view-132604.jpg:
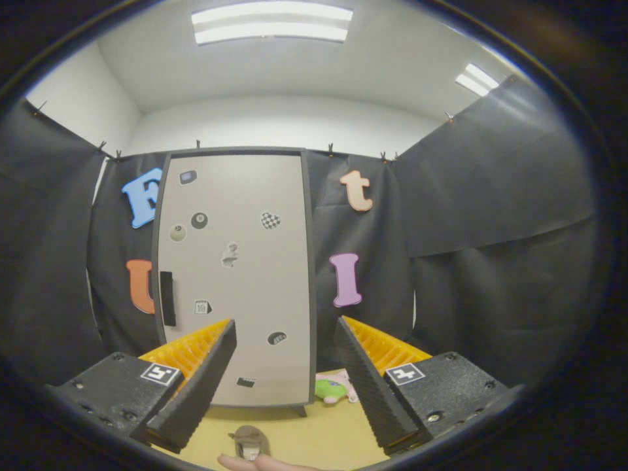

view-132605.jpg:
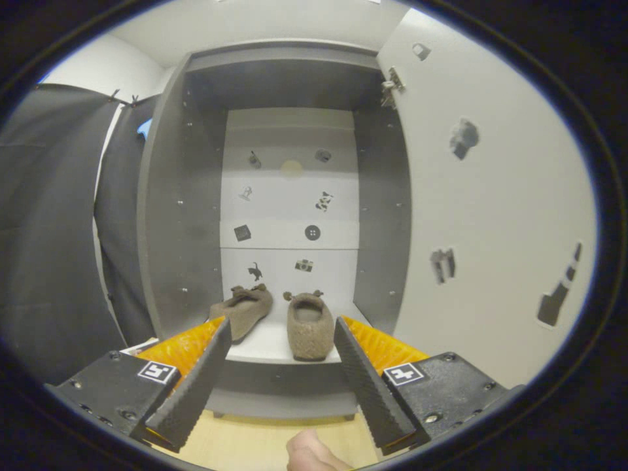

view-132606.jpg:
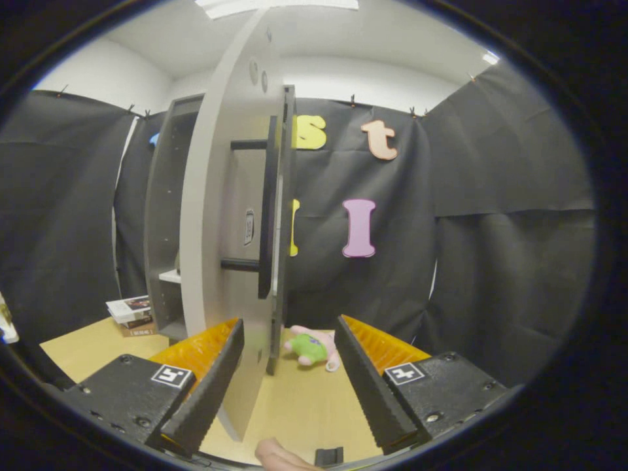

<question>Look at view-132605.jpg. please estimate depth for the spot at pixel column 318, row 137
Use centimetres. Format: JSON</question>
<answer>{"value_cm": 52.6}</answer>
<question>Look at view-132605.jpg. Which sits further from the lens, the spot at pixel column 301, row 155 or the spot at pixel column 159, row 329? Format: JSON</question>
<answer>{"value": "spot at pixel column 301, row 155"}</answer>
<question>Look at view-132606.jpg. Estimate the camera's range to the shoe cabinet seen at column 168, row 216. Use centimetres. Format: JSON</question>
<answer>{"value_cm": 53.8}</answer>
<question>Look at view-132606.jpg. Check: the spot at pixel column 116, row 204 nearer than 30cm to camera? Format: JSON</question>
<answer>{"value": false}</answer>
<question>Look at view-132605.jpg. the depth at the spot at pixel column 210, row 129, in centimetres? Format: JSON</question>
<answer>{"value_cm": 37.7}</answer>
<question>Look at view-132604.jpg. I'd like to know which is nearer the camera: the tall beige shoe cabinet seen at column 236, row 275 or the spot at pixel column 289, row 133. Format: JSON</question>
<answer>{"value": "tall beige shoe cabinet seen at column 236, row 275"}</answer>
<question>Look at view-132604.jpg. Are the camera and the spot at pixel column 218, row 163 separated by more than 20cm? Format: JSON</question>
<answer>{"value": true}</answer>
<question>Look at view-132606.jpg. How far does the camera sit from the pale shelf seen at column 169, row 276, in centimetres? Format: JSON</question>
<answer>{"value_cm": 49.1}</answer>
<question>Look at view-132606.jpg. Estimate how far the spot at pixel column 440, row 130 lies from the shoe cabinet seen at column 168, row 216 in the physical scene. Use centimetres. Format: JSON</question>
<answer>{"value_cm": 137.8}</answer>
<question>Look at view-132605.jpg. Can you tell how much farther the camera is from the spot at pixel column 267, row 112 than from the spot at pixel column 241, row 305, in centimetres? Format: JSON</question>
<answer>{"value_cm": 16.0}</answer>
